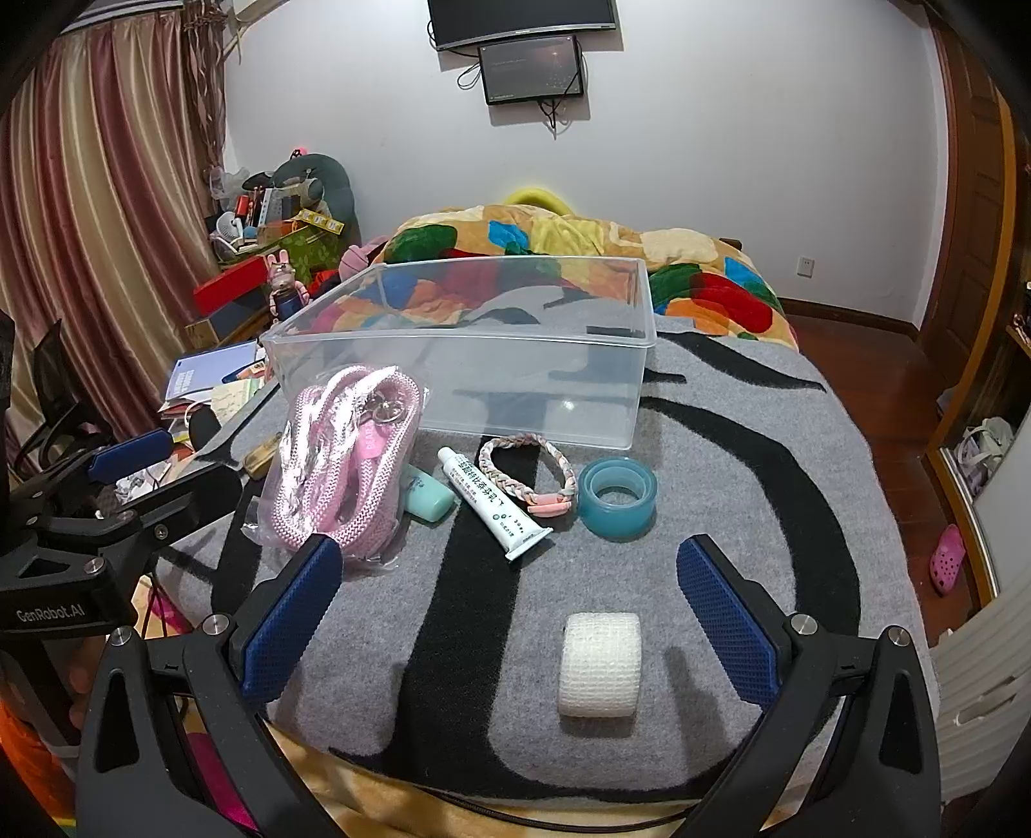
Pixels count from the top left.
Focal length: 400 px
To get to the round tape roll at (599, 676), does the teal tape roll at (606, 519) need to travel up or down in the frame?
down
To get the white tube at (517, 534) to the round tape roll at (599, 676), which way does it have to go in the frame: down or up?
down
What depth direction, closer to the camera or farther from it, takes the round tape roll at (599, 676) to the white tube?
farther
Does moving the teal tape roll at (606, 519) to where the round tape roll at (599, 676) is mean moving it farther from the camera or closer to the camera?
closer
At a 1.5 centimetres opening, is the teal tape roll at (606, 519) too wide for the gripper fingers?
yes
